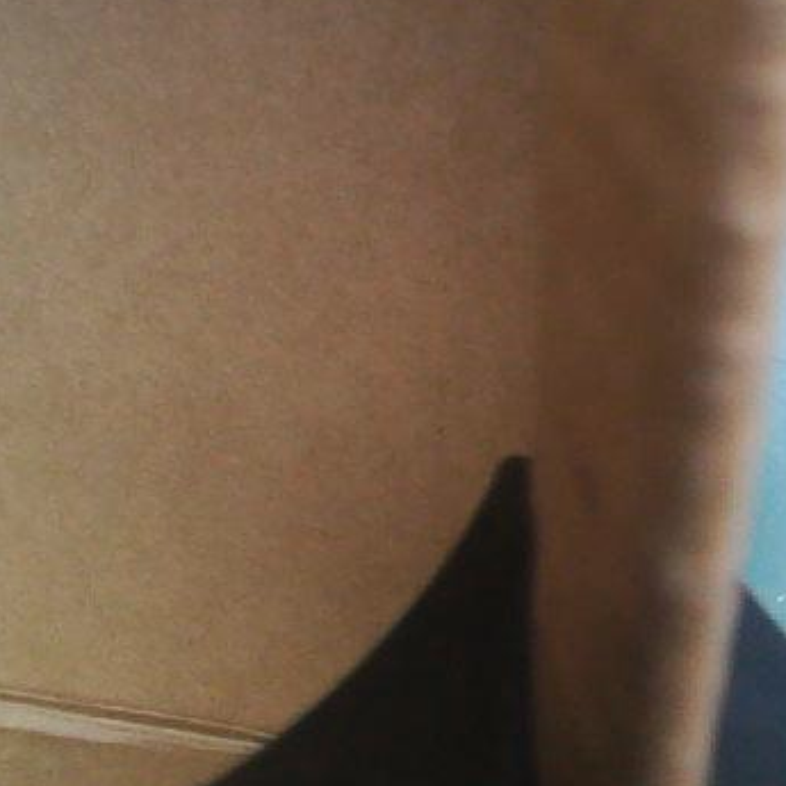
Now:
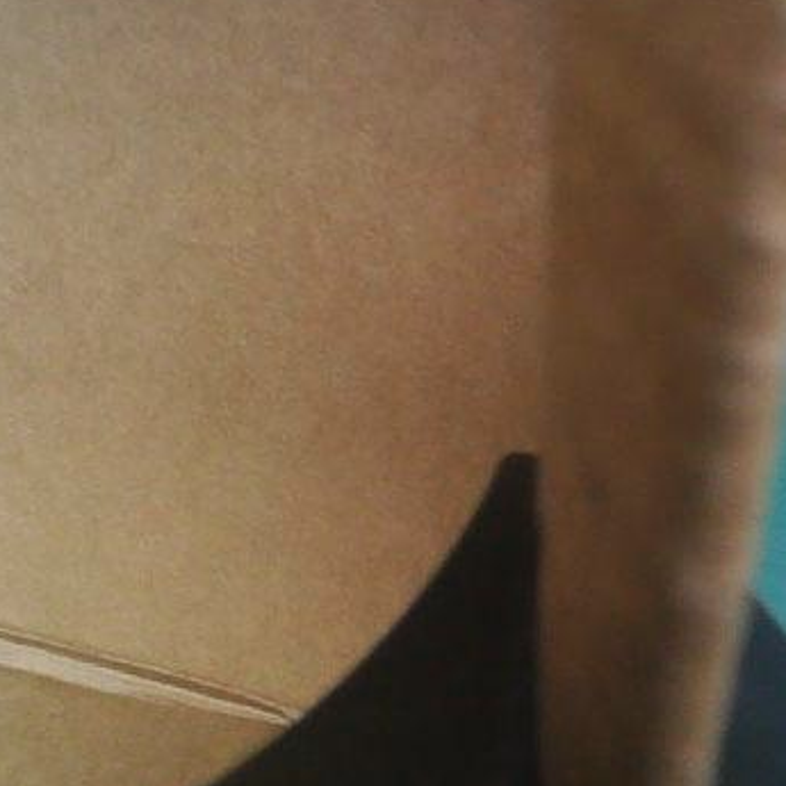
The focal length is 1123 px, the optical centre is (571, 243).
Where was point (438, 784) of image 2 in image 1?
on the gripper
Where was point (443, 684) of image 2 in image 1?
on the gripper
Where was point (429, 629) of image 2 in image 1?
on the gripper
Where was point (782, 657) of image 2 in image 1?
on the gripper
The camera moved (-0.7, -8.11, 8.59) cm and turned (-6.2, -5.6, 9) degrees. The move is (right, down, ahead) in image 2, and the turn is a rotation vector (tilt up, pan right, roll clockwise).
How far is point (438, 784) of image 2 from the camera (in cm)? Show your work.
In image 1: it moves with the camera, so can't triangulate
Depth ≈ 6.4 cm
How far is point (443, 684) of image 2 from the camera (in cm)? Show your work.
In image 1: it moves with the camera, so can't triangulate
Depth ≈ 7.6 cm
